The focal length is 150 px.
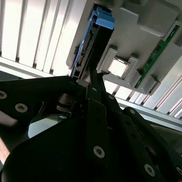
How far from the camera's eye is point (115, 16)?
26.9 centimetres

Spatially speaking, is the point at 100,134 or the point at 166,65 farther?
the point at 166,65

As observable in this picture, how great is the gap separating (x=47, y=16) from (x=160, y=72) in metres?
0.256

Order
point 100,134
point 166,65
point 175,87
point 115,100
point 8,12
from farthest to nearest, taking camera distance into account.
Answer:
point 175,87 → point 166,65 → point 8,12 → point 115,100 → point 100,134

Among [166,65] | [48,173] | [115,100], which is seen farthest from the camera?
[166,65]

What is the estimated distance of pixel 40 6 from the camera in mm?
266

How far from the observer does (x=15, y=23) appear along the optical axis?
0.283m

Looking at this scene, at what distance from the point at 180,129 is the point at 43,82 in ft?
1.468

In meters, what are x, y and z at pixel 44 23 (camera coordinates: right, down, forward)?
(-0.089, -0.131, 0.282)

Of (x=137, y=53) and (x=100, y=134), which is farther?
(x=137, y=53)

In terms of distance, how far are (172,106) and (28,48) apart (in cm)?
37.0

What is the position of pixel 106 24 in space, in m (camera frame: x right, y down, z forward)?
(0.014, -0.058, 0.131)

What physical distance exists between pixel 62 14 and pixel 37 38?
0.069m

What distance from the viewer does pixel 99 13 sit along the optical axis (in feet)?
0.439

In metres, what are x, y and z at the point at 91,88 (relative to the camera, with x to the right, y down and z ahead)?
(0.001, -0.002, 0.125)

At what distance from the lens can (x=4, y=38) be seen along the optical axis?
0.298 meters

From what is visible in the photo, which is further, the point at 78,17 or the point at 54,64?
the point at 54,64

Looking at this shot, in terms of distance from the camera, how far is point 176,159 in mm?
89

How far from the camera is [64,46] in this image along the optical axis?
306 mm

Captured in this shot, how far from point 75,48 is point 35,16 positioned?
3.71 inches

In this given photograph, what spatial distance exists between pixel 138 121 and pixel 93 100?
0.039m

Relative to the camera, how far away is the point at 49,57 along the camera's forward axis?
1.055ft

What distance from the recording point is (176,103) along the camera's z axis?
385 millimetres
